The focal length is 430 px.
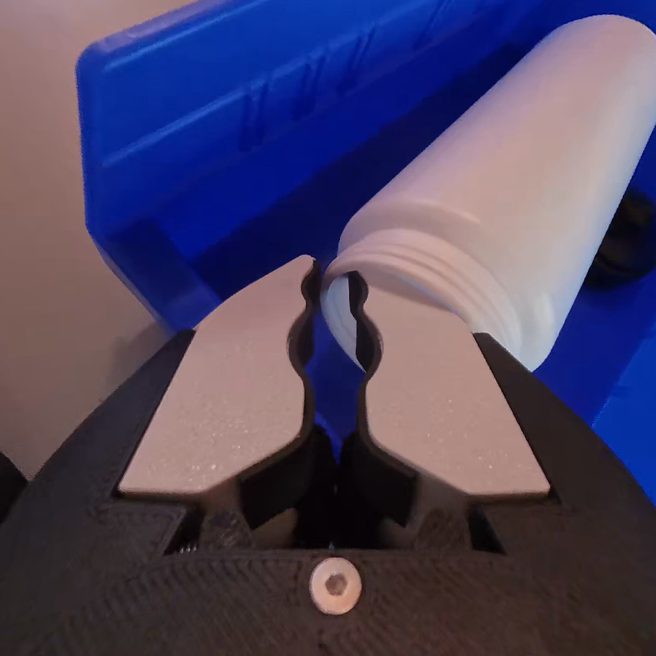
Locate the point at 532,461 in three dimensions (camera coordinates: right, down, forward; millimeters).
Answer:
(33, 21, 71)

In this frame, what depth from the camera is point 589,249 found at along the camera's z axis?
5.17 inches

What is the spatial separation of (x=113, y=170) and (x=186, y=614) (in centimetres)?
9.6

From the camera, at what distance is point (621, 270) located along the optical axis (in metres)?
0.223

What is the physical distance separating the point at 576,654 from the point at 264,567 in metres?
0.035

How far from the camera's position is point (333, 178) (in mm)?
204

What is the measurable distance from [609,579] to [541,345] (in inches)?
2.75

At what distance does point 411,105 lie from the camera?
0.222 metres

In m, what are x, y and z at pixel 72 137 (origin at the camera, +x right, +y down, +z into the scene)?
(-0.106, -0.079, 0.173)

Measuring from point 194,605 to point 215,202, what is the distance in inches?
5.16

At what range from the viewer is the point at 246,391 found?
0.082 meters

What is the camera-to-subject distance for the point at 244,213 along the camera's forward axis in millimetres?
179

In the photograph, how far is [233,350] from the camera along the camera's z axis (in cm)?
9.1

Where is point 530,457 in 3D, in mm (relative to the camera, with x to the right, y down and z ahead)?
(33, 21, 71)

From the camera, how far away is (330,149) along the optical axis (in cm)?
19.2

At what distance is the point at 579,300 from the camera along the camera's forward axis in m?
0.234
